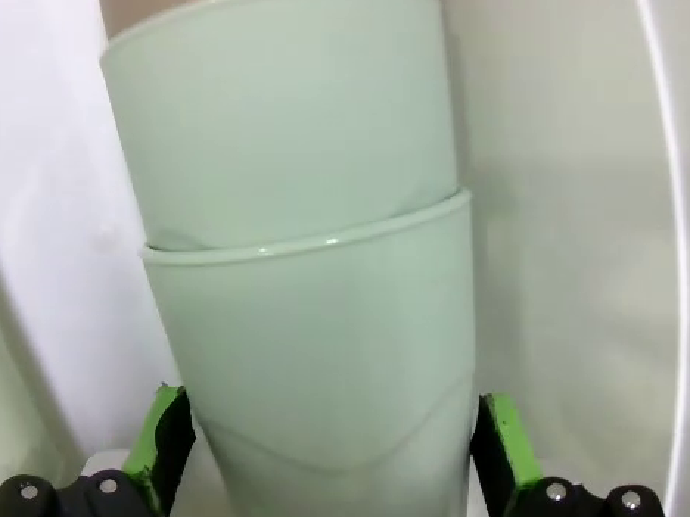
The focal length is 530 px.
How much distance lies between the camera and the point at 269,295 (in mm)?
91

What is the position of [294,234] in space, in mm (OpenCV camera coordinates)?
(-9, -4, 89)

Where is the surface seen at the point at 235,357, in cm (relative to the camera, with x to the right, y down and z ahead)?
(-2.1, 1.9, 9.8)

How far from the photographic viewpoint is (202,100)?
0.090m

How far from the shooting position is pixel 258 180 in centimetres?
8.8

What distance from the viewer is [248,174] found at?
0.290ft

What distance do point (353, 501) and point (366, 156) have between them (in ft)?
0.240

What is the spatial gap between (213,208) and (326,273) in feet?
0.076

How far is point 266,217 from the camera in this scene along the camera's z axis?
0.292ft

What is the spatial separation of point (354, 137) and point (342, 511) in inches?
3.15

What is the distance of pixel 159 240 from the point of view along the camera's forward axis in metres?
0.098

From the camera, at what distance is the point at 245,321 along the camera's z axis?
0.094 m

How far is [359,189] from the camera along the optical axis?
0.303 ft

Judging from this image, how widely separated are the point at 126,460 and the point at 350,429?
0.047 metres

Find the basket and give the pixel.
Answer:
[652,162]

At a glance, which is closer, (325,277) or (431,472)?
(325,277)

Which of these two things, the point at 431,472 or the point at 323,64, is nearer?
the point at 323,64
